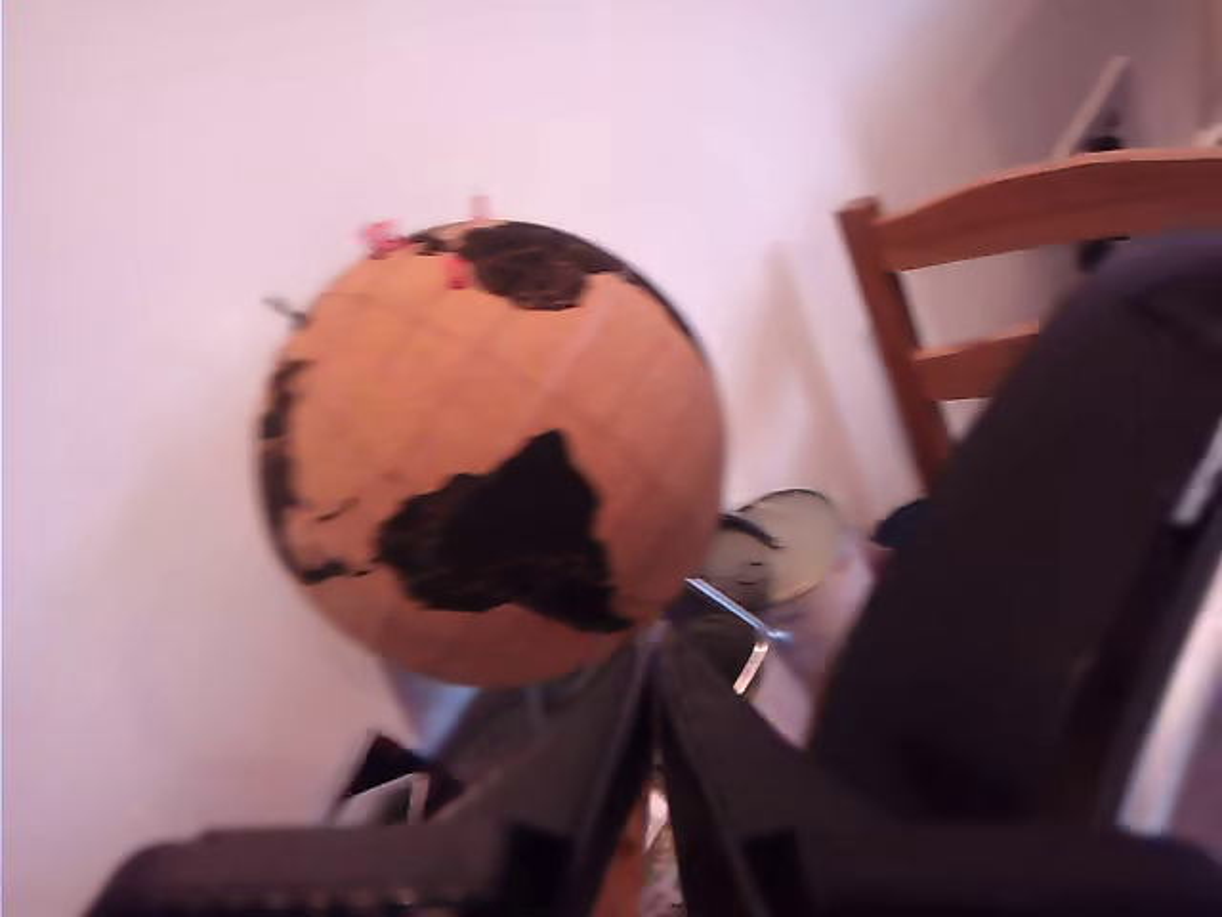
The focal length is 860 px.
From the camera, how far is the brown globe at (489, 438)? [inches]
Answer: Approximately 14.7 in.
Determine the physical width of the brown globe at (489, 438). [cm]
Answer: Looks like 22.8 cm.
